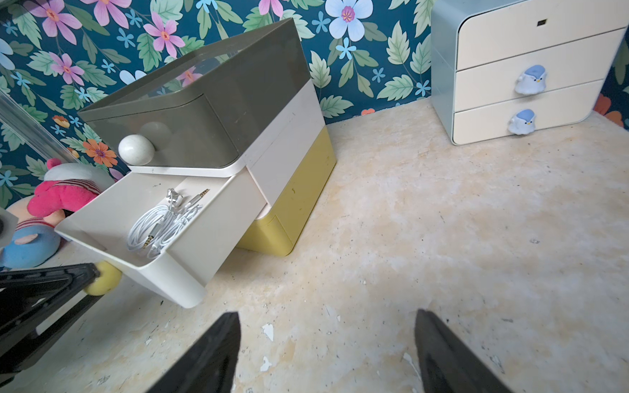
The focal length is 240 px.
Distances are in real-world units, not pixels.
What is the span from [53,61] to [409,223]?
80.5 centimetres

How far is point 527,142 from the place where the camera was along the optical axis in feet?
1.076

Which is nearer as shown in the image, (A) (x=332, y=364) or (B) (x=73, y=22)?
(A) (x=332, y=364)

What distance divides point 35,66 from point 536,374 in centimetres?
96.4

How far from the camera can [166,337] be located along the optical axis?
30.0cm

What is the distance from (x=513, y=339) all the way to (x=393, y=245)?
126 mm

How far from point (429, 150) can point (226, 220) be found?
12.54 inches

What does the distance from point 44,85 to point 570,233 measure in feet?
3.280

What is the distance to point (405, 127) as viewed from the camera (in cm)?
44.1

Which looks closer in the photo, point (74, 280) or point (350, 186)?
point (74, 280)

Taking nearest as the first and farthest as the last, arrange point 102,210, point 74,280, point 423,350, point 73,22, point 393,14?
1. point 423,350
2. point 74,280
3. point 102,210
4. point 393,14
5. point 73,22

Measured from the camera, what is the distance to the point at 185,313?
0.314 m

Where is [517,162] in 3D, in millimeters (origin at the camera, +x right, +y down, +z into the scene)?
(268, -42, 309)

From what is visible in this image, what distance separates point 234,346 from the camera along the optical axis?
0.314 feet

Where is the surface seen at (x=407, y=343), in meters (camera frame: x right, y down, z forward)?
(0.083, 0.122, 0.216)

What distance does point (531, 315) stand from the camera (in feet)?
0.658

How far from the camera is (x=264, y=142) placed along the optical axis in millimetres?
265

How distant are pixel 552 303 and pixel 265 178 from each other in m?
0.285

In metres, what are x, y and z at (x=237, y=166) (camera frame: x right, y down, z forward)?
(-0.074, -0.028, 0.236)

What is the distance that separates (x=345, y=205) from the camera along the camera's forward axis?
1.163ft

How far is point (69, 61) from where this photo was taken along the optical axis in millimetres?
541

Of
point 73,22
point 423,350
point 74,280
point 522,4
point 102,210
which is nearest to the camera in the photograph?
point 423,350

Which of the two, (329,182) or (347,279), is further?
(329,182)
